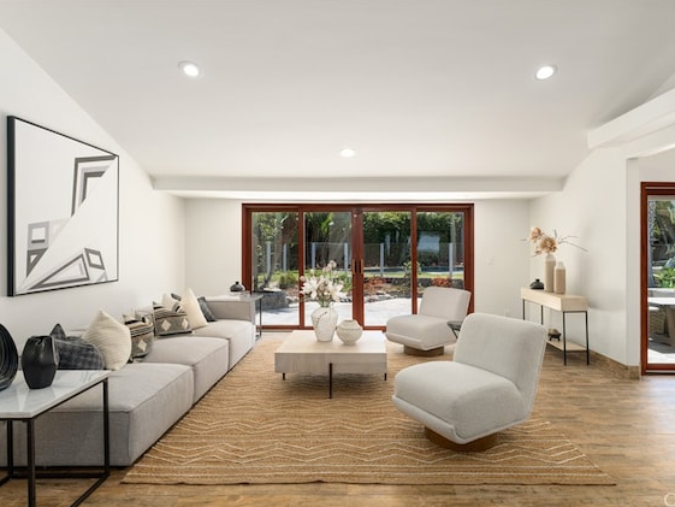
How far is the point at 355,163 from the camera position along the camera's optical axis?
17.5ft

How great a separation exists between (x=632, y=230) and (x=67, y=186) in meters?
5.26

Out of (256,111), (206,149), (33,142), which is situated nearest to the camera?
(33,142)

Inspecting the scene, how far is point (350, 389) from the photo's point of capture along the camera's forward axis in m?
4.05

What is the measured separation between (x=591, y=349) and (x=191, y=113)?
503cm

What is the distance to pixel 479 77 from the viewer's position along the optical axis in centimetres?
370

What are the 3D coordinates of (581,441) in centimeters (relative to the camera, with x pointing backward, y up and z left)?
(-295, -127, -165)

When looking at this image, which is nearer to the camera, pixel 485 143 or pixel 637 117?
pixel 637 117

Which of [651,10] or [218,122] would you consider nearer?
[651,10]

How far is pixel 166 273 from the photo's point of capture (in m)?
6.16

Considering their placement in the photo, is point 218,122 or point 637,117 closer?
point 637,117

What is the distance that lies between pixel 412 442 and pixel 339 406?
84cm

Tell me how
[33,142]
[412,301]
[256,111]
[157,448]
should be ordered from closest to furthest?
[157,448], [33,142], [256,111], [412,301]

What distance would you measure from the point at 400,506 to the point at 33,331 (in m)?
3.03

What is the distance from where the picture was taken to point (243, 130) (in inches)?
180

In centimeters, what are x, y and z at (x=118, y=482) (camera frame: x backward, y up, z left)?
(-253, -128, 123)

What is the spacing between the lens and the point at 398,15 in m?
3.07

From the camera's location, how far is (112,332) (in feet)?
10.9

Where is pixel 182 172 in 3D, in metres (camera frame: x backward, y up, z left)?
(-5.66, 1.02, 1.96)

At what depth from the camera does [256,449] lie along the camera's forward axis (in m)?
2.87

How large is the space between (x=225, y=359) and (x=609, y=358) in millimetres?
4021

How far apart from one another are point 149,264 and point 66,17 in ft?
10.0

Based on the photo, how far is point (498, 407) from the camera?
107 inches
